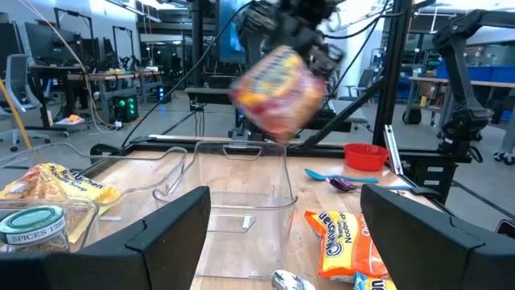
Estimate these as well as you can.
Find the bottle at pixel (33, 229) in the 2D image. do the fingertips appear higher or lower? The fingertips are higher in the 2D image.
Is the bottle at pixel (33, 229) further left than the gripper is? yep
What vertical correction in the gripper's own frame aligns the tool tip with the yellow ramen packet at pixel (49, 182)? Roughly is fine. You'd move 10 cm down.
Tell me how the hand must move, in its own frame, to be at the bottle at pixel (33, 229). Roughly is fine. Move 20 cm left, 9 cm down and 9 cm forward.
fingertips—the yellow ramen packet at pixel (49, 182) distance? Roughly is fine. It measures 36 cm.
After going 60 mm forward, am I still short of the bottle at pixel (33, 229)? yep
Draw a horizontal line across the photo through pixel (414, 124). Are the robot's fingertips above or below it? The robot's fingertips appear below pixel (414, 124) in the photo.
